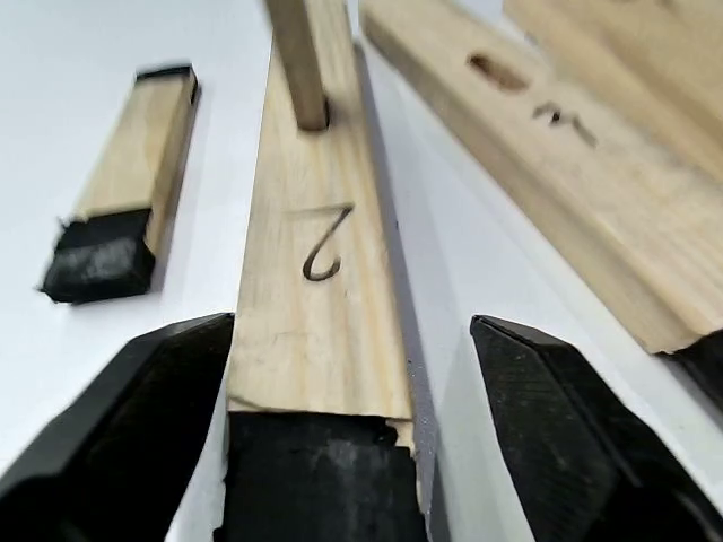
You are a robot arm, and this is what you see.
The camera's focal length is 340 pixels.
Order pixel (672, 298) and pixel (394, 128) by distance to the camera: which is closest?
A. pixel (672, 298)
B. pixel (394, 128)
A

What's the depth of pixel (608, 277) in this frame?
A. 16.3 cm
B. 10.3 cm
B

what is distance of pixel (697, 71) to the camera
A. 12.1 cm
B. 25.8 cm
A

Tell me which of pixel (83, 283) and pixel (73, 419) sits nearer to the lens.
A. pixel (83, 283)
B. pixel (73, 419)
B

Work out how far pixel (673, 235) is from the camera's viewpoint.
A. 20.5 cm
B. 9.6 cm
C. 14.0 cm
B

Could you work out the distance between pixel (83, 283) and pixel (73, 419)?
A. 7.2 cm
B. 13.6 cm
C. 48.2 cm
D. 25.6 cm
A

